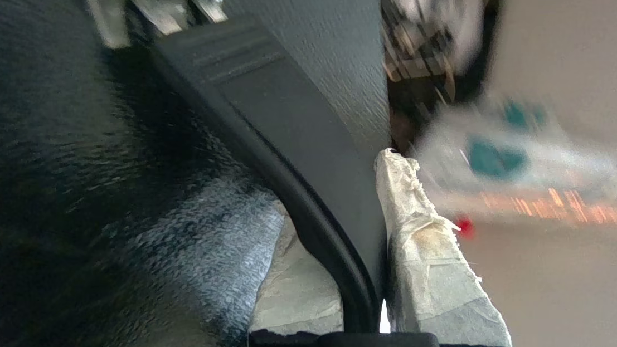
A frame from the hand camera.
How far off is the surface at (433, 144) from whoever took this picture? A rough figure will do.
roughly 0.53 meters
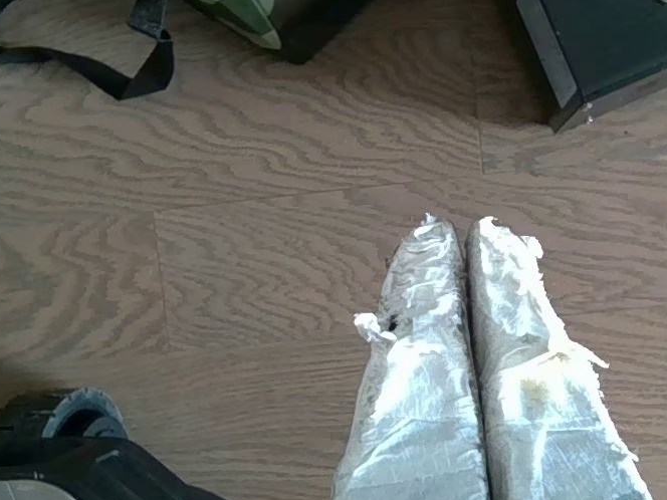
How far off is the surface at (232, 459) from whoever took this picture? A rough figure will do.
roughly 0.61 meters
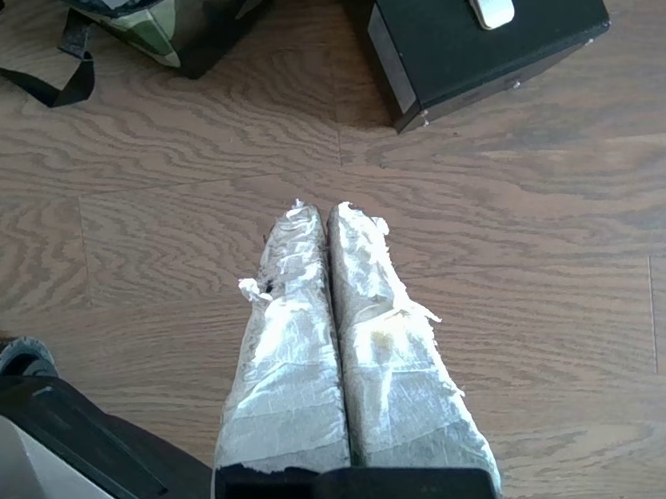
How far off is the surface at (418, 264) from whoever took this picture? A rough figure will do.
roughly 0.58 meters
